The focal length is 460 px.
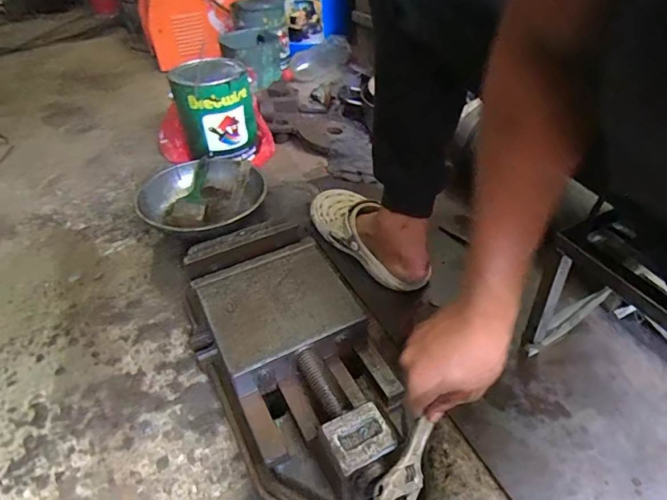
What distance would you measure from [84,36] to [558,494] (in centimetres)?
270.7

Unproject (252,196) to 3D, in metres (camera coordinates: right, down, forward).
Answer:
(-0.175, -0.115, 0.997)

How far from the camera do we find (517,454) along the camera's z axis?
0.538 m

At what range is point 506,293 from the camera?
358 millimetres

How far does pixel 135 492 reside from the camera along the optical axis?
54.2cm

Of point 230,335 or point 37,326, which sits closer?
point 230,335

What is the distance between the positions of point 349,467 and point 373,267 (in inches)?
14.45

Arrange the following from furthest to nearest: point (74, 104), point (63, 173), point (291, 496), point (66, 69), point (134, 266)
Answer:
point (66, 69)
point (74, 104)
point (63, 173)
point (134, 266)
point (291, 496)

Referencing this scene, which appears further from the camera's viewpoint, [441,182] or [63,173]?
[63,173]

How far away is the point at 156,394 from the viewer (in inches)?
25.26

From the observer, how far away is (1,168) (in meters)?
1.253

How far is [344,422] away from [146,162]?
968mm

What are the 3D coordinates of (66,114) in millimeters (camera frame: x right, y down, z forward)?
(-858, -436, 1499)

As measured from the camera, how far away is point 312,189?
0.985 m

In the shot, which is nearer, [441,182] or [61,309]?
[441,182]

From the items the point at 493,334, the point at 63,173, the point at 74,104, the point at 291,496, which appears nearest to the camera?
the point at 493,334

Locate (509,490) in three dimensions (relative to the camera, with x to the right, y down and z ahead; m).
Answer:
(0.201, 0.276, 0.510)

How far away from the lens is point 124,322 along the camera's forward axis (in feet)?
2.450

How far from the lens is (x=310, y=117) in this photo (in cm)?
124.3

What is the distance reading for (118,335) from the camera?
0.726m

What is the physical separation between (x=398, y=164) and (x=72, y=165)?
95.7 cm

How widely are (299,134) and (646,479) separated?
0.992 metres

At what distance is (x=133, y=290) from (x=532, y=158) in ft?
2.305
